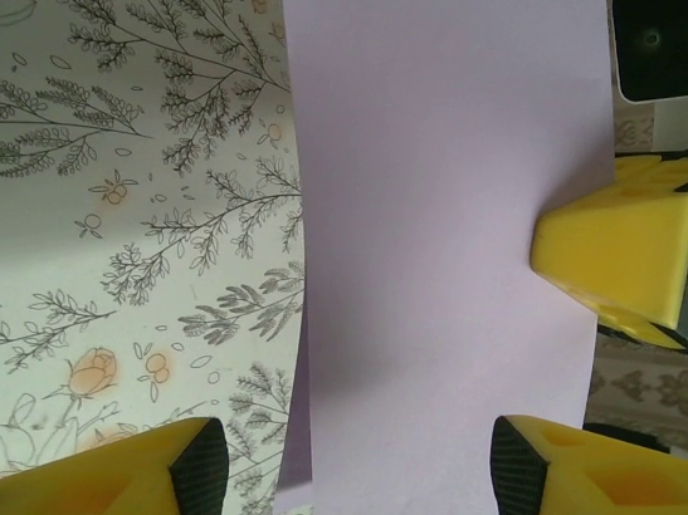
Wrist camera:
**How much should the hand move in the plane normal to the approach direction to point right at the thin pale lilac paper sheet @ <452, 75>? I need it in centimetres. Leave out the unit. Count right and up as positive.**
[2.0, 6.1]

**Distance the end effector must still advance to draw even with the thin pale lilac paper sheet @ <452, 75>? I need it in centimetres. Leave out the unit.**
4.4

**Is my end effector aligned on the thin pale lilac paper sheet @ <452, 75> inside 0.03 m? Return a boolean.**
False

